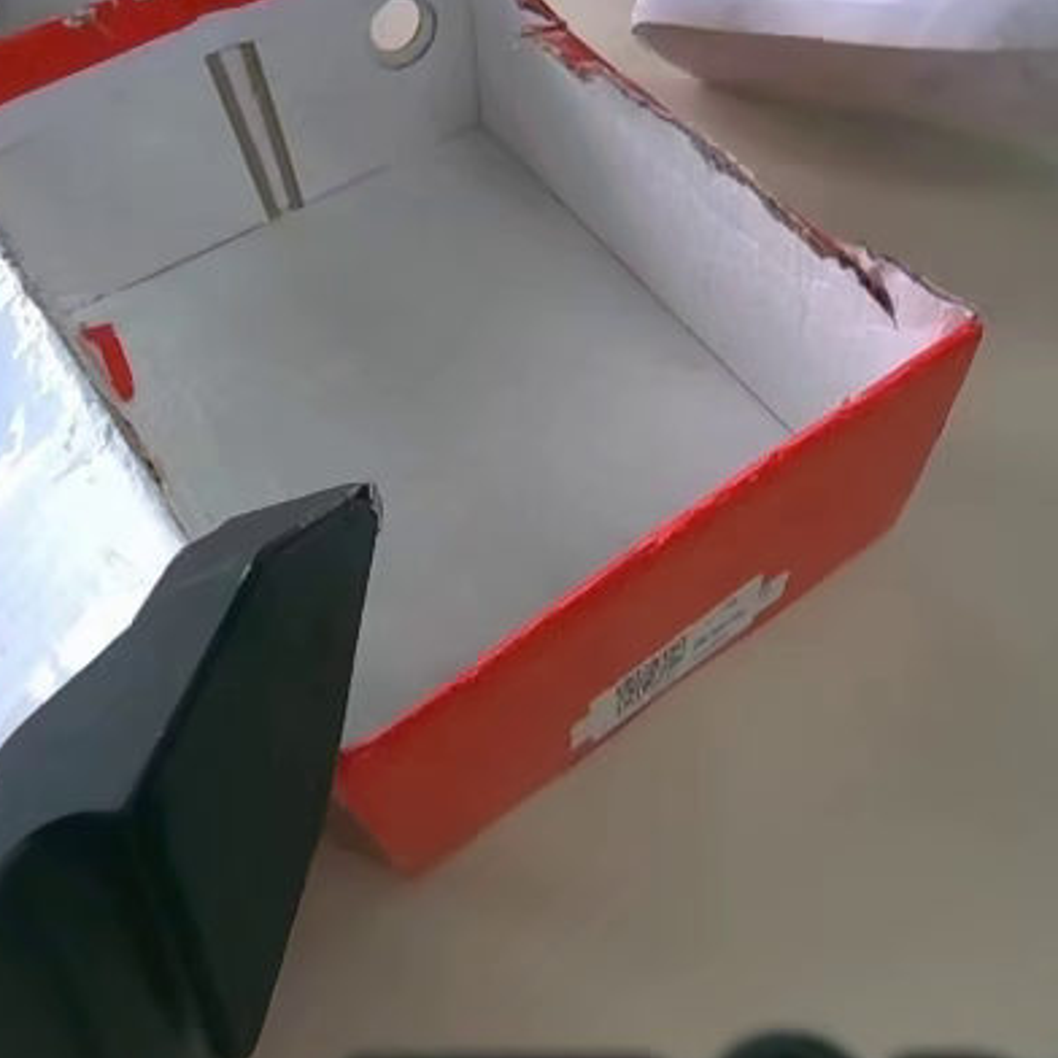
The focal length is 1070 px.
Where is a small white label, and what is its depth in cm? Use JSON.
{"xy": [719, 627], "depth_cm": 23.3}
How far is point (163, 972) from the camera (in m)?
0.068
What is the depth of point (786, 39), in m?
0.304
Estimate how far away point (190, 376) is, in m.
0.293
